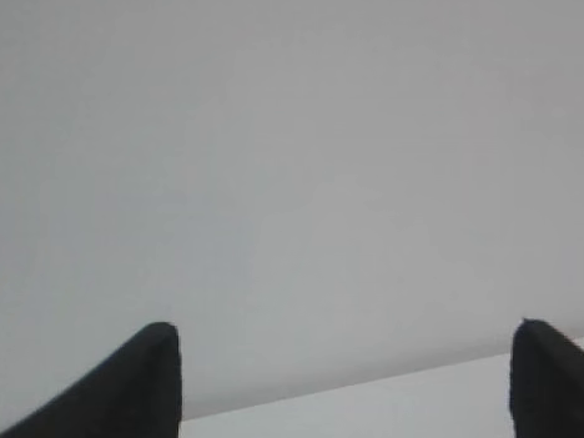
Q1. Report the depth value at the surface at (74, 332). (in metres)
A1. 0.515 metres

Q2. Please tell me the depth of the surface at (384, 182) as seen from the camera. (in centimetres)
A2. 50.8 centimetres

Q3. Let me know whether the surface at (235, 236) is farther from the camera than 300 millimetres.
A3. yes

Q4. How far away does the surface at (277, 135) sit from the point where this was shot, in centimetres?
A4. 47.4 centimetres

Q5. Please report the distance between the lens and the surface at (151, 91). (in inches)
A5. 17.5 inches

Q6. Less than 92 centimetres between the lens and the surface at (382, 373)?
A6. yes

